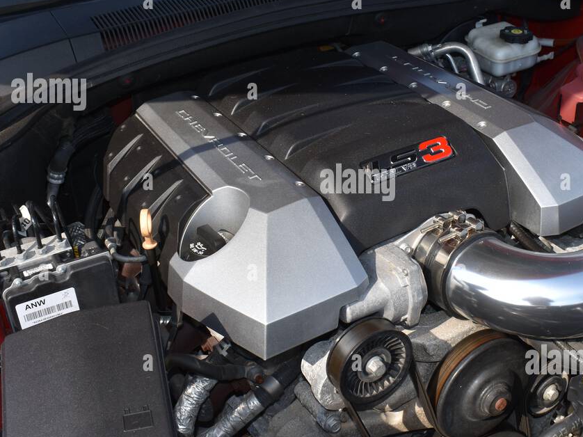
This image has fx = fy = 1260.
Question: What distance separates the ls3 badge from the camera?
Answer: 5.1 ft

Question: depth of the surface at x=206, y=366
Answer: 4.9 ft

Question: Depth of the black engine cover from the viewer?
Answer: 5.2 ft

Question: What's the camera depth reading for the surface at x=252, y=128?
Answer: 5.4 ft

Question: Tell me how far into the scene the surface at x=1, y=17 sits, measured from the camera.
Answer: 5.6 ft

